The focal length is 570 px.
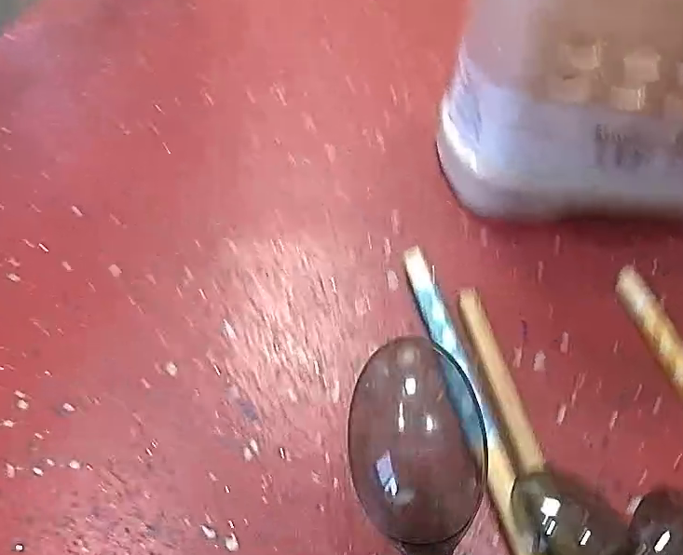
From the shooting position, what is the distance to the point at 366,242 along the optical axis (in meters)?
0.211

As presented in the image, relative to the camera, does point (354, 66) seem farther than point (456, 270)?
Yes

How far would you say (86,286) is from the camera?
200 mm

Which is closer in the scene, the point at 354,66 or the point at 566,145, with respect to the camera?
the point at 566,145

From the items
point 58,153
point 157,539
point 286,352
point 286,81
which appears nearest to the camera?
point 157,539

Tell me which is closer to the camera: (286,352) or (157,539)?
(157,539)

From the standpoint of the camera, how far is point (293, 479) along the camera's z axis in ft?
0.481

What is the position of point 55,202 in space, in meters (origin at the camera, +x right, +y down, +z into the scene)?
(-0.129, -0.041, 0.238)

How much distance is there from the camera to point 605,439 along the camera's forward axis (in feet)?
0.506

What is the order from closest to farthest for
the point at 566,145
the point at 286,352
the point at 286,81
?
the point at 286,352
the point at 566,145
the point at 286,81

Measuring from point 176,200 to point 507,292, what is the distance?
0.136 m

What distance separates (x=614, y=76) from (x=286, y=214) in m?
0.130

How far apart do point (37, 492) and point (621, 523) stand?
0.162 meters

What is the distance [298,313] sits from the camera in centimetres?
18.8

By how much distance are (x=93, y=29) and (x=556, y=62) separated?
1.227ft

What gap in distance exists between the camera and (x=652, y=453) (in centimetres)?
15.0

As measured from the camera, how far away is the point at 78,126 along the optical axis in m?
0.285

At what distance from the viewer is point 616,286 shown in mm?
200

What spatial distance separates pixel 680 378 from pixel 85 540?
0.192 metres

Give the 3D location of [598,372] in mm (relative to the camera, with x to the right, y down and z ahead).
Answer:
(83, 28, 172)

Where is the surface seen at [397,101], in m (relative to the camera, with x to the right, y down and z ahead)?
(0.026, -0.092, 0.290)

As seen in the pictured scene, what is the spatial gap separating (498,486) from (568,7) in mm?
149

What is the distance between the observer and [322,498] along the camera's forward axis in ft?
0.468
